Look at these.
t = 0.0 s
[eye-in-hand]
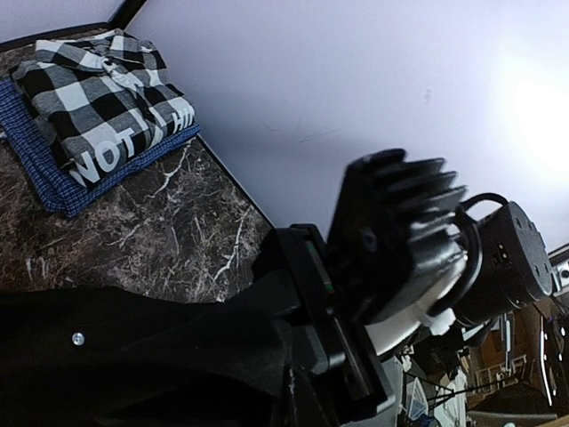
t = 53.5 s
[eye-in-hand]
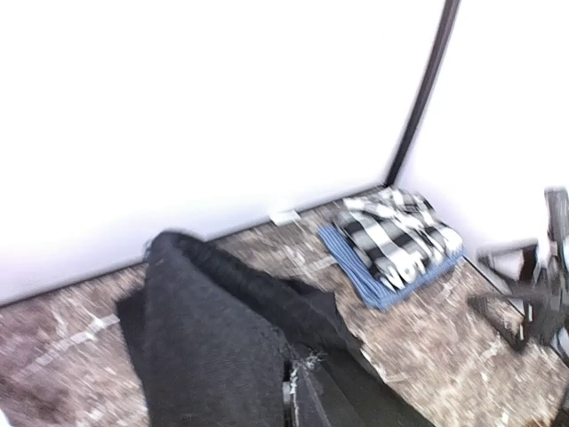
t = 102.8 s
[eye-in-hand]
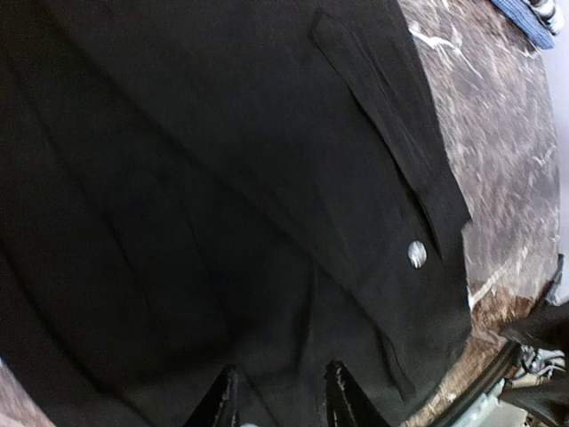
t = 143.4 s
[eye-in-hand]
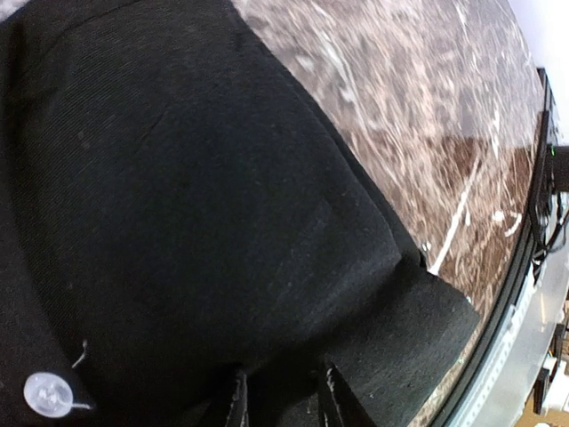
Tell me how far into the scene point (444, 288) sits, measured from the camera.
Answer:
about 12.5cm
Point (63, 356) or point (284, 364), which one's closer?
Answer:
point (63, 356)
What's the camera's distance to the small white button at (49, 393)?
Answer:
about 6.4cm
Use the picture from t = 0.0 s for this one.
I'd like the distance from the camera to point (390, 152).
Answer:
about 7.5cm
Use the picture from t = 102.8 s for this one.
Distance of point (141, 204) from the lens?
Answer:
about 10.1cm
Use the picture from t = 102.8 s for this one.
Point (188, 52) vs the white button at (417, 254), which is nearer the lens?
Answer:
point (188, 52)
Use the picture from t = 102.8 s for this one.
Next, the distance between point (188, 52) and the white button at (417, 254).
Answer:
about 15.8cm
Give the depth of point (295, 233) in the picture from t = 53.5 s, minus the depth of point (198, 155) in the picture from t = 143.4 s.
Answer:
53.9cm
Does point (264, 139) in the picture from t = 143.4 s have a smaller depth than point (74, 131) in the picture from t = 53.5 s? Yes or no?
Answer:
yes
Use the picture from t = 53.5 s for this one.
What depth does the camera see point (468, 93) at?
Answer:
about 59.3cm
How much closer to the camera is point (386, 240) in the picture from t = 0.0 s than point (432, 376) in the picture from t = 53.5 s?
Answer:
33.7cm
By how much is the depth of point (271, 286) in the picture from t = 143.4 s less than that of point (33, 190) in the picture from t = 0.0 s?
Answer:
17.5cm
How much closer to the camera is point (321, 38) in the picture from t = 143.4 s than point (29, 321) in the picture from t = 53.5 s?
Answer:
25.8cm
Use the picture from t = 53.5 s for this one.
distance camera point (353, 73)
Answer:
about 54.2cm
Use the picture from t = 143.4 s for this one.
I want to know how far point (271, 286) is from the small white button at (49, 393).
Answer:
about 8.2cm
